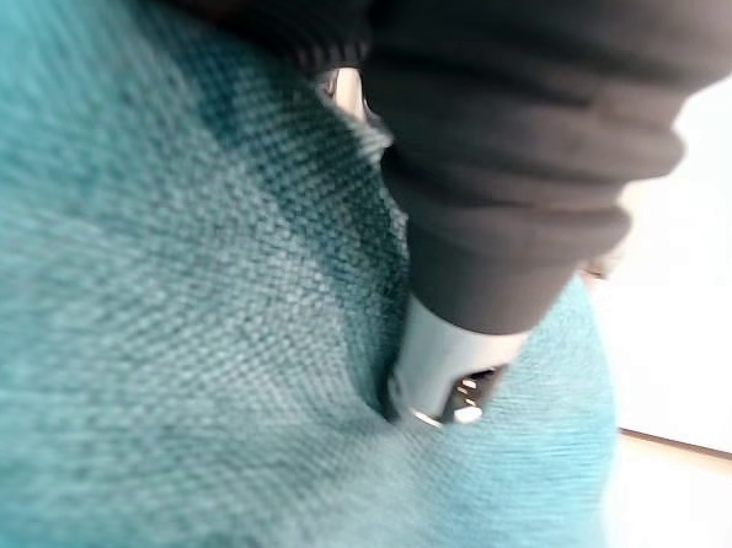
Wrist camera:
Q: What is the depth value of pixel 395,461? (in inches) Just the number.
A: 3.9
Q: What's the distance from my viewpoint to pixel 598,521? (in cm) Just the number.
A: 12.0
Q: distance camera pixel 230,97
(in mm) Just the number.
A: 75
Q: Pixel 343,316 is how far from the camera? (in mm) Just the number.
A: 88
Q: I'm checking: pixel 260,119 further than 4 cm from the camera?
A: Yes
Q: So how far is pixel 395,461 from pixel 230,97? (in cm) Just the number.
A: 9.3
